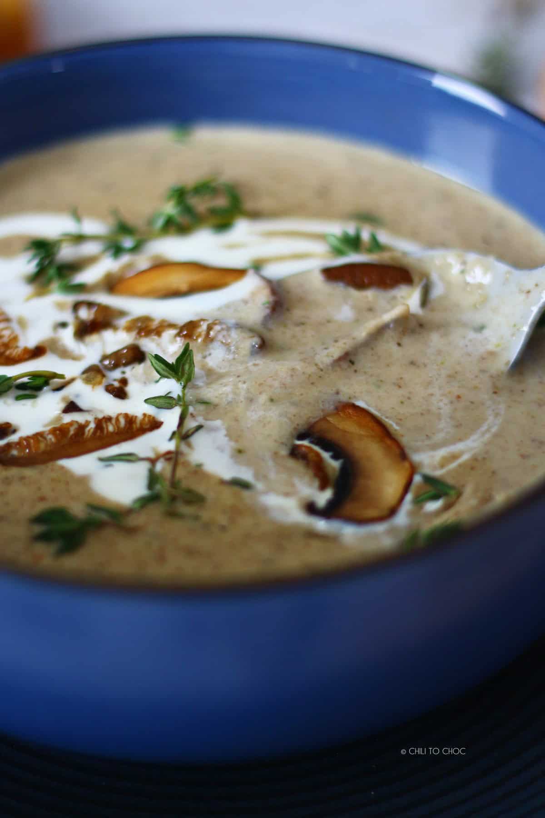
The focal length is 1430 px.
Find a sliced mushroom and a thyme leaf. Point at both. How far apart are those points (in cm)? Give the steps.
Sliced mushroom: pixel (197, 331), depth ≈ 34.4 cm
Thyme leaf: pixel (431, 535), depth ≈ 29.4 cm
Difference across the image ≈ 6.7 cm
Depth difference = 34.4 − 29.4 = 5.0 cm
Distance = √(difference across the image² + depth difference²) = √(6.7² + 5.0²) = 8.4 cm
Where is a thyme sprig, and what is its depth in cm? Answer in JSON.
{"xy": [131, 236], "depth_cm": 39.5}
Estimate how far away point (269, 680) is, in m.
0.269
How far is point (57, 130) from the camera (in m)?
0.447
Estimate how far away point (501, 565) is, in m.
0.271
